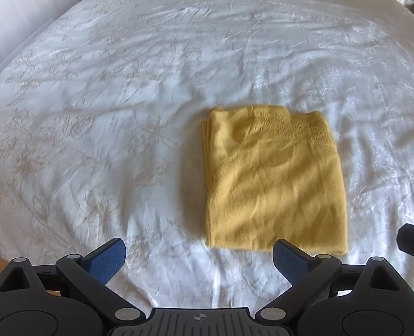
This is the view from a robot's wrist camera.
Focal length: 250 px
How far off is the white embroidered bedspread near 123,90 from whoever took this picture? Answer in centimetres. 46.0 centimetres
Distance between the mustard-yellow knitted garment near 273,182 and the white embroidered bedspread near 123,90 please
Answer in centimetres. 34.0 centimetres
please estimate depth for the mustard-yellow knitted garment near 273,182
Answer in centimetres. 32.2 centimetres
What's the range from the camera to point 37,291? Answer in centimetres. 5.8 centimetres
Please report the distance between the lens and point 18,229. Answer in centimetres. 31.4 centimetres
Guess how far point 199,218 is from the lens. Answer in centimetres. 31.8 centimetres
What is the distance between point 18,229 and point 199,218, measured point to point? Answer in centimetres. 30.9 centimetres
